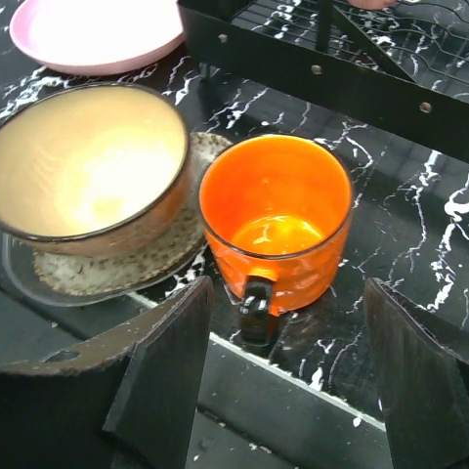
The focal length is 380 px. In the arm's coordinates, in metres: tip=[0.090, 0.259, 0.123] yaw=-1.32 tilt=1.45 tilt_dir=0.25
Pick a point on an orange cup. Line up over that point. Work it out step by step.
Orange cup: at (276, 194)
Going straight down, the gripper lands at: (296, 367)
Offset right in the picture ≈ -0.011 m
Offset up in the picture ≈ 0.109 m
Picture right, in the arm's axes = (cos(yaw), sin(yaw)) = (cos(-1.32), sin(-1.32)) = (0.248, -0.969)
Picture up, in the arm's axes = (-sin(yaw), cos(yaw)) = (0.969, 0.248)
Move = offset right · picture right + offset up · picture up = -0.011 · (0.248, -0.969) + 0.109 · (0.969, 0.248) = (0.103, 0.038) m
Goal = tip + move = (0.090, 0.259) + (0.103, 0.038) = (0.193, 0.297) m
Distance to move = √(0.103² + 0.038²) = 0.110 m
Lined up to begin with (within 0.02 m)? 0.110 ≥ 0.02, so no
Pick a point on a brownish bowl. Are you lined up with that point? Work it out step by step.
Brownish bowl: at (85, 175)
Going straight down, the gripper lands at: (296, 367)
Offset right in the picture ≈ -0.157 m
Offset up in the picture ≈ 0.134 m
Picture right, in the arm's axes = (cos(yaw), sin(yaw)) = (cos(-1.32), sin(-1.32)) = (0.248, -0.969)
Picture up, in the arm's axes = (-sin(yaw), cos(yaw)) = (0.969, 0.248)
Move = offset right · picture right + offset up · picture up = -0.157 · (0.248, -0.969) + 0.134 · (0.969, 0.248) = (0.091, 0.185) m
Goal = tip + move = (0.090, 0.259) + (0.091, 0.185) = (0.181, 0.444) m
Distance to move = √(0.091² + 0.185²) = 0.206 m
Lined up (within 0.02 m)? 0.206 ≥ 0.02, so no
